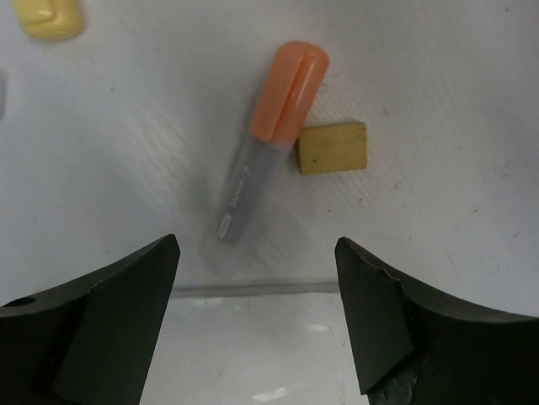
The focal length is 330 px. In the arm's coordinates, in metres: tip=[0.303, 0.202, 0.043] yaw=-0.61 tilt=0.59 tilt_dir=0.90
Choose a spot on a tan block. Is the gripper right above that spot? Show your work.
Tan block: pixel (330, 148)
Going straight down, the gripper lands at: (255, 223)
Gap right in the picture: about 0.035 m
Gap up in the picture: about 0.041 m
Picture right, in the arm's axes = (cos(yaw), sin(yaw)) = (cos(-0.61), sin(-0.61)) = (0.820, -0.573)
Picture up, in the arm's axes = (-sin(yaw), cos(yaw)) = (0.573, 0.820)
Move = gap right * picture right + gap up * picture up = 0.035 * (0.820, -0.573) + 0.041 * (0.573, 0.820) = (0.052, 0.014) m
Goal = tip + move = (0.303, 0.202) + (0.052, 0.014) = (0.355, 0.216) m
Distance to move = sqrt(0.052^2 + 0.014^2) = 0.054 m
Lined up (within 0.02 m)? 0.054 >= 0.02, so no
